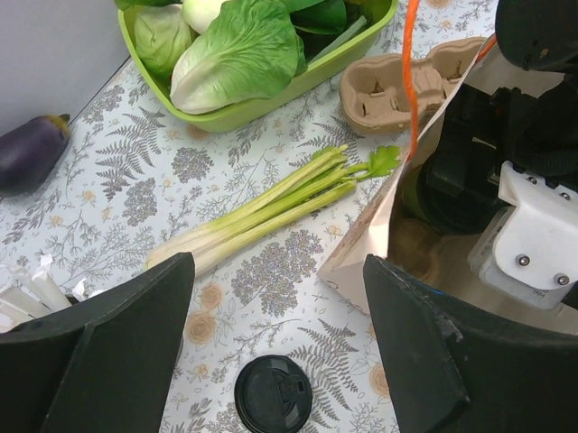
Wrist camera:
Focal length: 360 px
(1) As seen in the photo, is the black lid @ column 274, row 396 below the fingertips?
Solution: yes
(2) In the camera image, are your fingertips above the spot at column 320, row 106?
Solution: no
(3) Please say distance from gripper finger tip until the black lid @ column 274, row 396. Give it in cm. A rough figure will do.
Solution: 33
